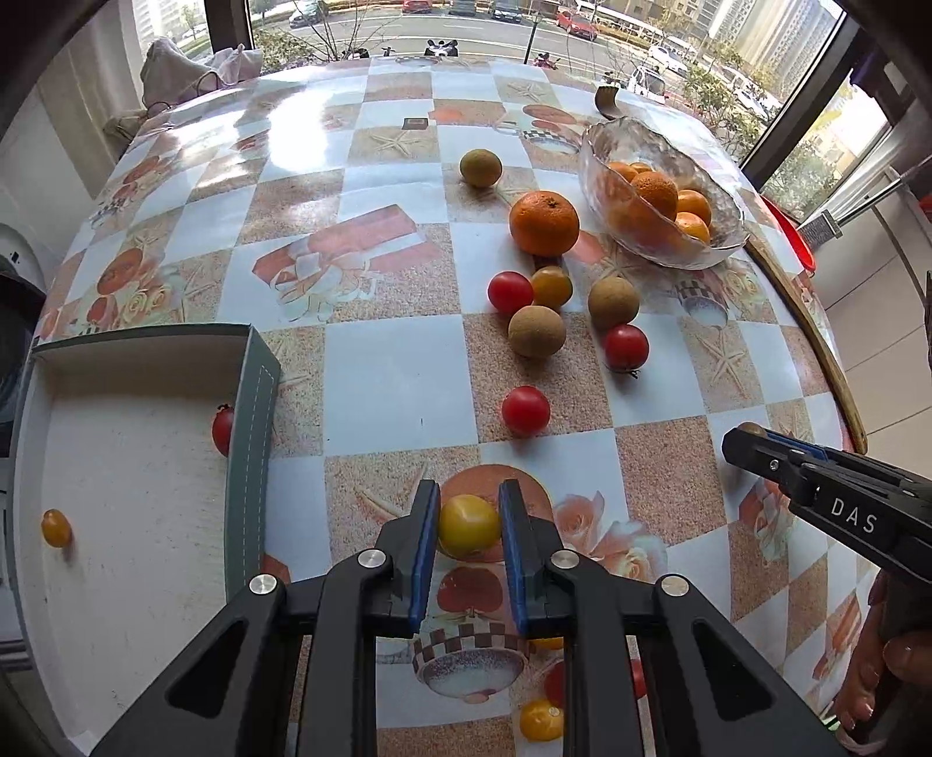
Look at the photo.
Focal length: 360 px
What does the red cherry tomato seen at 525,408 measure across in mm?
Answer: 20mm
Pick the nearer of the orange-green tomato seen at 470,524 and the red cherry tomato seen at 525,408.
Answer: the orange-green tomato
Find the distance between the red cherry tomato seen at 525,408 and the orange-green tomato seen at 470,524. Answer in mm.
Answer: 53mm
